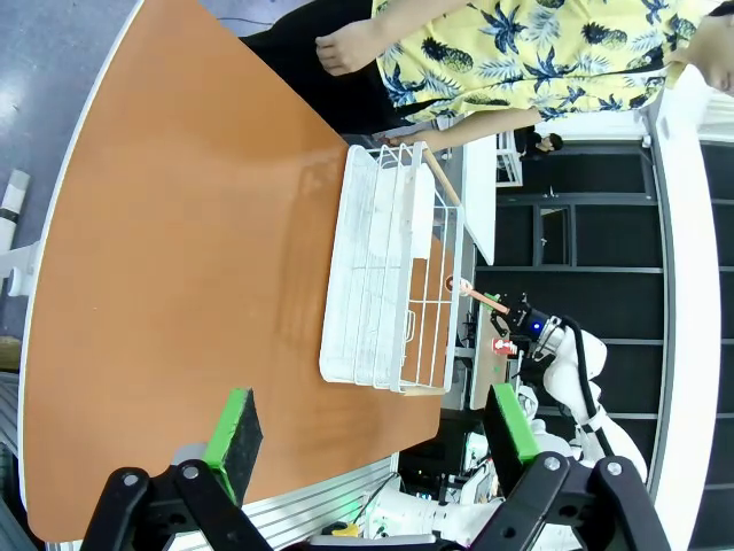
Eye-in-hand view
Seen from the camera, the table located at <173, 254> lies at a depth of 40.6 centimetres.
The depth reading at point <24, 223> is 89.4 centimetres.
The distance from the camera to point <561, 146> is 366.6 centimetres.
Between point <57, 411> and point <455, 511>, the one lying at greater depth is point <455, 511>.
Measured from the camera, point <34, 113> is 87.5 centimetres away.
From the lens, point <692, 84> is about 263.7 centimetres away.
